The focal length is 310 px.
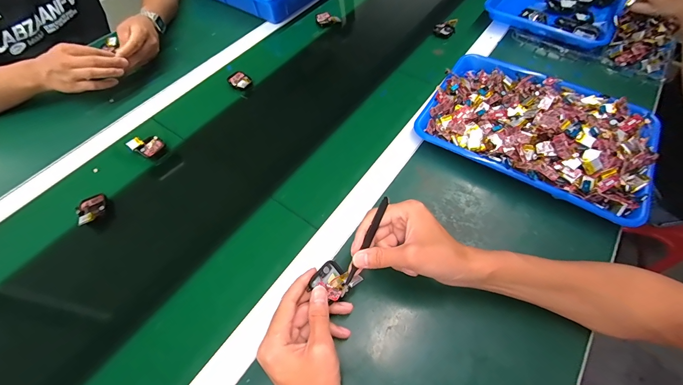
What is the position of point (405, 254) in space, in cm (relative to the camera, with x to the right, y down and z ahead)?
(6.5, 6.2, 30.9)

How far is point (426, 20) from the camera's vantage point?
176.6 centimetres

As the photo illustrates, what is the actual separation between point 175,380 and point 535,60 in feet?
2.65

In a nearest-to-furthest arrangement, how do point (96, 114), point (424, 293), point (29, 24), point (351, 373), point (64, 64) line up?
point (351, 373) < point (424, 293) < point (64, 64) < point (96, 114) < point (29, 24)

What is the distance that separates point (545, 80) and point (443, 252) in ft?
1.39

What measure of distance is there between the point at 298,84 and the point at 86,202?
1005 millimetres

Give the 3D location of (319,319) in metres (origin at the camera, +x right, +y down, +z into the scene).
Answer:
(-0.023, 0.128, 0.309)

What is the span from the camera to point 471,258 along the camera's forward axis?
12.58 inches

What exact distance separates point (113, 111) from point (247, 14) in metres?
0.38

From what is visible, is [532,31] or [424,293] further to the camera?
[532,31]

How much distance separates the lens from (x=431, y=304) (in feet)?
1.22

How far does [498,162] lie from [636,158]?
17.5 cm

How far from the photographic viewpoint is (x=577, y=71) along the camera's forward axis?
607 mm

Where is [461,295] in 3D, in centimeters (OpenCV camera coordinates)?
(14.6, 12.5, 37.0)

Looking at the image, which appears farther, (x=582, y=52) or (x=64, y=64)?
(x=582, y=52)

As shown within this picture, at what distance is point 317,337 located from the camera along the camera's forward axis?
0.956 feet

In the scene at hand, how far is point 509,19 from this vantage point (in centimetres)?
64.8

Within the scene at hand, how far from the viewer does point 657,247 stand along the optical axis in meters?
0.94

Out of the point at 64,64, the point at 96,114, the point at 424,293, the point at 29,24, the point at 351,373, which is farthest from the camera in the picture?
the point at 29,24

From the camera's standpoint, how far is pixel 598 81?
1.977 feet

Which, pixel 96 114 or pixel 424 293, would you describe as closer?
pixel 424 293

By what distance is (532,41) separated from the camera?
642 mm

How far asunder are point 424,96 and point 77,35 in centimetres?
86.6
